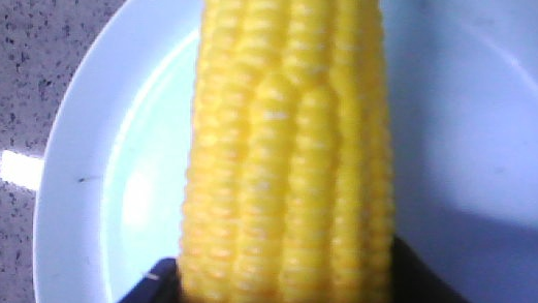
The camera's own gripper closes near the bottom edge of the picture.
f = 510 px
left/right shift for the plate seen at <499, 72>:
5cm right
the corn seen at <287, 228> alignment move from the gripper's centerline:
0cm left, 3cm up
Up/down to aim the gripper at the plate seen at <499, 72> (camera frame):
Up
